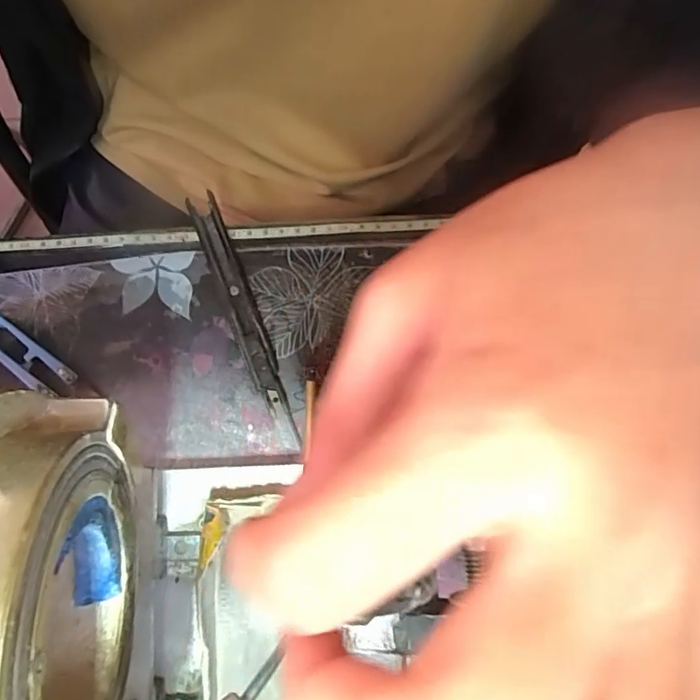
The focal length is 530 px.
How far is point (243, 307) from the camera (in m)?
0.306
